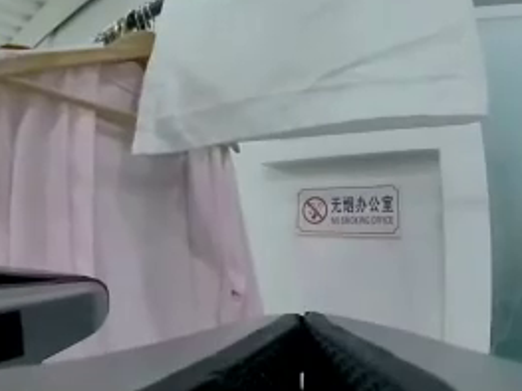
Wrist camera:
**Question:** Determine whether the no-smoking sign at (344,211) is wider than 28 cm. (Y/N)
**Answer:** N

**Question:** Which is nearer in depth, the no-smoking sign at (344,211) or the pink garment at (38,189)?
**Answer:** The pink garment

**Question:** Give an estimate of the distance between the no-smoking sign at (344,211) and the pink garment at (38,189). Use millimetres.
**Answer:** About 582 mm

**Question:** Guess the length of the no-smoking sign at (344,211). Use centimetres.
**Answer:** About 25.3 cm

